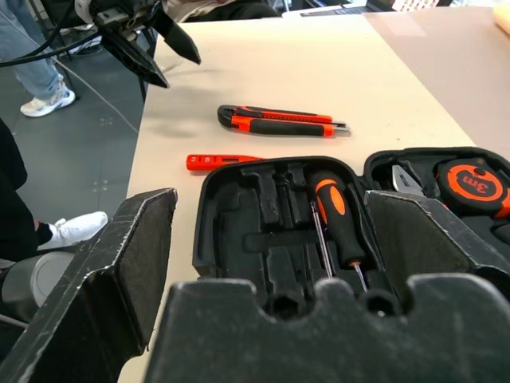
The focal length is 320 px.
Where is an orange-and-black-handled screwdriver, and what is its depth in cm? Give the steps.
Pixel: (245, 119)
Edge pixels: (218, 115), (348, 131)
Apparent size = √((348 − 218)² + (131 − 115)²) = 131 px
True size ≈ 15.4 cm
Depth = focal length × true size / apparent size = 320 × 15.4 / 131 = 37.6 cm
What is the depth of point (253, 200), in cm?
29.3
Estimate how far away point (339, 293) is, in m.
0.050
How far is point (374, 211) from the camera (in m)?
0.095
